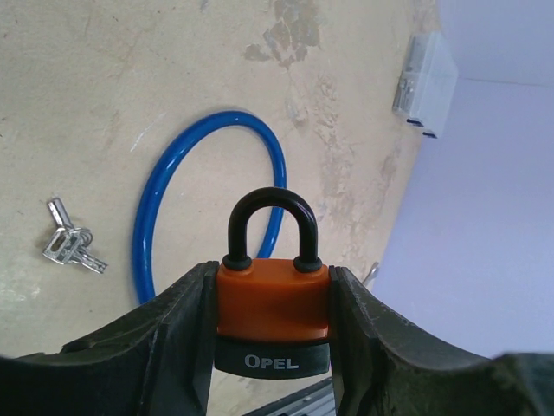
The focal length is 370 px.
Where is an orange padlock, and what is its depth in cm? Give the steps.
Pixel: (273, 299)
Endpoints: (271, 379), (274, 187)
Size in pixels = sqrt((274 - 271)^2 + (379 - 187)^2) = 192 px
Physical size: about 7.2 cm
Depth = focal length * physical size / size in pixels = 370 * 7.2 / 192 = 13.9 cm
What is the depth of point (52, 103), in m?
0.20
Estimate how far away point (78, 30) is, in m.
0.20
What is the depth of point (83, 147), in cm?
21.7
